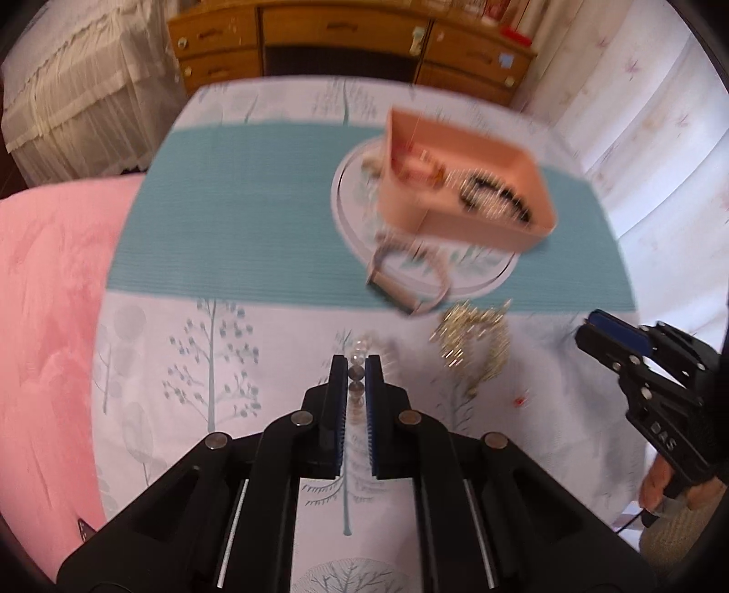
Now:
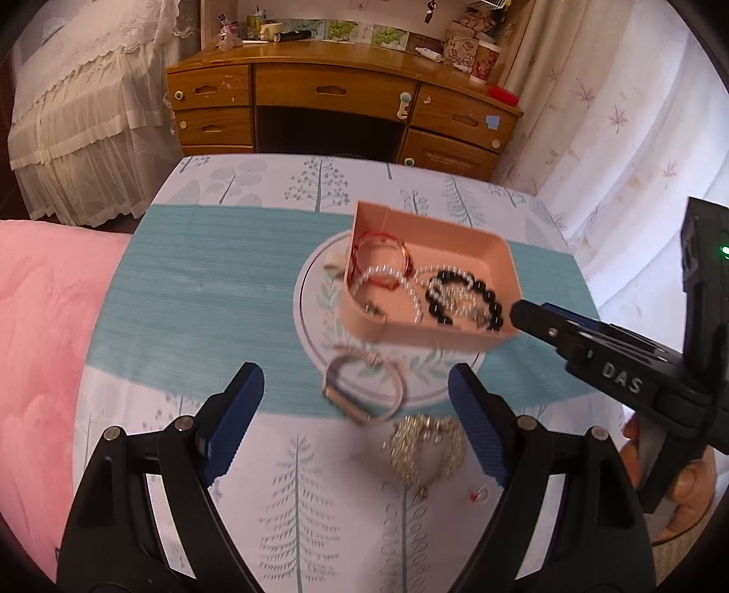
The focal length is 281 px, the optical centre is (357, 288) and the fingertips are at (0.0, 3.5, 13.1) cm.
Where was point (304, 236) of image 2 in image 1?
[336, 141]
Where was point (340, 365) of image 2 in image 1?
[384, 255]
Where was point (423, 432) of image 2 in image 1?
[469, 324]
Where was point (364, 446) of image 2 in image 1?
[411, 338]
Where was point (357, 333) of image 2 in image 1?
[400, 224]
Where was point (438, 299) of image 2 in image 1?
[473, 199]
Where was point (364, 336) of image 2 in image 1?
[406, 227]
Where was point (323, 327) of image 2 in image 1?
[364, 220]
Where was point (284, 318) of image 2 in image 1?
[322, 213]
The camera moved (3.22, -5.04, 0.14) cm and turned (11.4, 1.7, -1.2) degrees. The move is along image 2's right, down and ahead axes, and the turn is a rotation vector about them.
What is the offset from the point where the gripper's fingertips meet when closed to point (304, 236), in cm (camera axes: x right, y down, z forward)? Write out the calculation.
Same point in image 1: (336, 141)
Lens distortion: too large to triangulate
Estimated depth ≈ 33.8 cm
Right of the camera ≈ -6.6 cm
Down from the camera ≈ -6.4 cm
From the fingertips = (right, down, depth) − fingertips = (-6.6, -6.4, 33.8) − (0.0, 3.5, 13.1) = (-6.6, -9.9, 20.7) cm
Between the fingers? no
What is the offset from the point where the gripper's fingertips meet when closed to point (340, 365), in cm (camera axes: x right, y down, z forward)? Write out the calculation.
Same point in image 1: (384, 255)
Lens distortion: small
With the camera's turn undone = (384, 255) rotated by (-11.4, -1.7, 1.2) degrees = (376, 312)
Disparity in y = 312 − 365 = -53 px
Pixels from centre = 312 − 288 = 24 px
Depth = (focal length × move down − pixels from centre × move ahead) ÷ disparity = (281 × (-5.04) − 24 × 0.14) ÷ (-53) = (-1416.24 − 3.36) ÷ (-53) = -1419.6 ÷ (-53) = 26.8 cm
Right of the camera ≈ -1.6 cm
Down from the camera ≈ 7.5 cm
From the fingertips = (right, down, depth) − fingertips = (-1.6, 7.5, 26.8) − (0.0, 3.5, 13.1) = (-1.6, 4.0, 13.7) cm
Between the fingers? no
